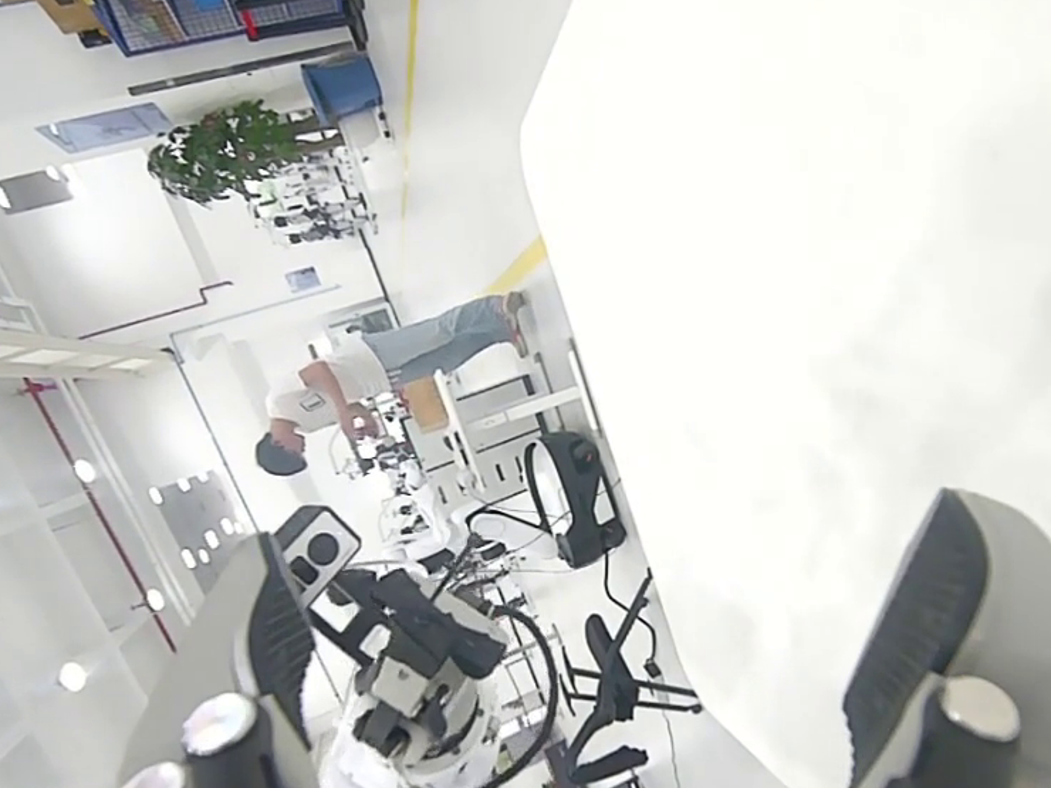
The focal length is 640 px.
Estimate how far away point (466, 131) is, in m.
3.204
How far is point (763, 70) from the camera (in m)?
0.259
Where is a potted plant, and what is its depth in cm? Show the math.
Pixel: (216, 158)
Endpoints: (161, 185), (295, 124)
Size in the image = √((295 − 161)² + (185 − 124)²) = 147 px
Physical size ≈ 114.2 cm
Depth = focal length × physical size ÷ size in the image = 640 × 114.2 ÷ 147 = 497.2 cm
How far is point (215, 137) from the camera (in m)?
4.644
